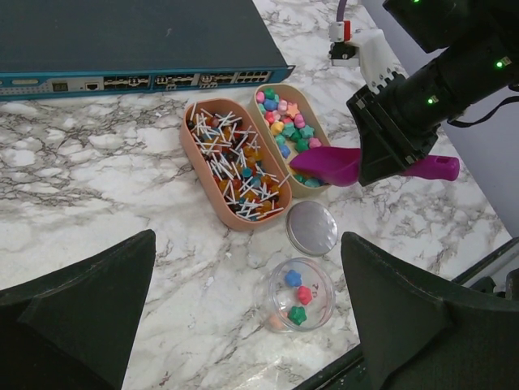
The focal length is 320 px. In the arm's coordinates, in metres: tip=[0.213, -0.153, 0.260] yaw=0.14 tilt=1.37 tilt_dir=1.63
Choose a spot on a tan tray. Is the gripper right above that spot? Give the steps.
Tan tray: pixel (219, 106)
Where the gripper would land: (169, 312)
Gap right in the picture ≈ 0.027 m
Gap up in the picture ≈ 0.281 m
Picture right, in the arm's axes = (cos(yaw), sin(yaw)) = (cos(0.14), sin(0.14)) = (0.990, 0.140)
Picture up, in the arm's axes = (-sin(yaw), cos(yaw)) = (-0.140, 0.990)
Move = gap right * picture right + gap up * picture up = 0.027 * (0.990, 0.140) + 0.281 * (-0.140, 0.990) = (-0.013, 0.282) m
Target = tip + move = (0.213, -0.153) + (-0.013, 0.282) = (0.200, 0.129) m
Distance to move = sqrt((-0.013)^2 + 0.282^2) = 0.282 m
Lined up (within 0.02 m)? 0.282 >= 0.02, so no
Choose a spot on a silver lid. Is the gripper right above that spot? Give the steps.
Silver lid: pixel (310, 223)
Where the gripper would land: (169, 312)
Gap right in the picture ≈ 0.185 m
Gap up in the picture ≈ 0.133 m
Picture right, in the arm's axes = (cos(yaw), sin(yaw)) = (cos(0.14), sin(0.14)) = (0.990, 0.140)
Picture up, in the arm's axes = (-sin(yaw), cos(yaw)) = (-0.140, 0.990)
Move = gap right * picture right + gap up * picture up = 0.185 * (0.990, 0.140) + 0.133 * (-0.140, 0.990) = (0.165, 0.158) m
Target = tip + move = (0.213, -0.153) + (0.165, 0.158) = (0.378, 0.005) m
Distance to move = sqrt(0.165^2 + 0.158^2) = 0.228 m
Lined up (within 0.02 m)? 0.228 >= 0.02, so no
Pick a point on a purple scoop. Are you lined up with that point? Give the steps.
Purple scoop: pixel (336, 166)
Where the gripper would land: (169, 312)
Gap right in the picture ≈ 0.184 m
Gap up in the picture ≈ 0.187 m
Picture right, in the arm's axes = (cos(yaw), sin(yaw)) = (cos(0.14), sin(0.14)) = (0.990, 0.140)
Picture up, in the arm's axes = (-sin(yaw), cos(yaw)) = (-0.140, 0.990)
Move = gap right * picture right + gap up * picture up = 0.184 * (0.990, 0.140) + 0.187 * (-0.140, 0.990) = (0.156, 0.211) m
Target = tip + move = (0.213, -0.153) + (0.156, 0.211) = (0.369, 0.058) m
Distance to move = sqrt(0.156^2 + 0.211^2) = 0.262 m
Lined up (within 0.02 m)? 0.262 >= 0.02, so no
